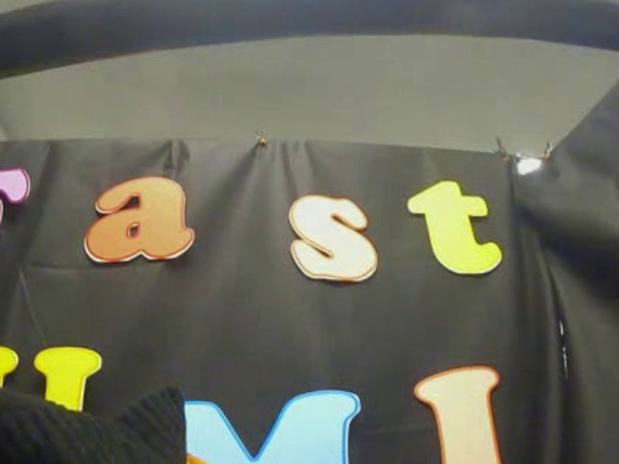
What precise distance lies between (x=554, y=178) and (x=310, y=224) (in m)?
0.574

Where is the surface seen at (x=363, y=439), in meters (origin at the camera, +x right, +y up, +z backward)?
(0.100, -0.346, -0.658)

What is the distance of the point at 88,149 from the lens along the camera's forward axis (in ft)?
3.420

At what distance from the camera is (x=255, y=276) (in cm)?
85.6

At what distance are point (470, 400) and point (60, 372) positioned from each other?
679 millimetres

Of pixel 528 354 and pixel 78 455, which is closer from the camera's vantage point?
pixel 78 455

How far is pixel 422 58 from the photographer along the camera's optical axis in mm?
2315

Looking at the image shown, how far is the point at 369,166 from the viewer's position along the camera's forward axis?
1.118 metres

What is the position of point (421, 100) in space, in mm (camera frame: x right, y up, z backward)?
(669, 820, -2564)

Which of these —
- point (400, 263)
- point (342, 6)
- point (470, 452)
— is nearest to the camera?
point (342, 6)

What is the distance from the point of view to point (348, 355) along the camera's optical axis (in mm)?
761

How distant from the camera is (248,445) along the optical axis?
631 millimetres

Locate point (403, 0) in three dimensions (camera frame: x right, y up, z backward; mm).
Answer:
(23, 54, -88)

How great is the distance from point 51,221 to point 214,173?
377 mm

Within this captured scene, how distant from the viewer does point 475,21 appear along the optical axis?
93mm

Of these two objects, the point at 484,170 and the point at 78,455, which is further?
the point at 484,170

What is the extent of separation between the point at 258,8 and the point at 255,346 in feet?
2.358

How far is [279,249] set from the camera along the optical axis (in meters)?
0.907

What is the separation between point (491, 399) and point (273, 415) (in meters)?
0.371

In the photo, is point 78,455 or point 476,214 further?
point 476,214

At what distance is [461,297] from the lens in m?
0.865

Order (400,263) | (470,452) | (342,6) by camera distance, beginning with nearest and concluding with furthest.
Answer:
(342,6), (470,452), (400,263)

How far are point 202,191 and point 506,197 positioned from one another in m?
0.706
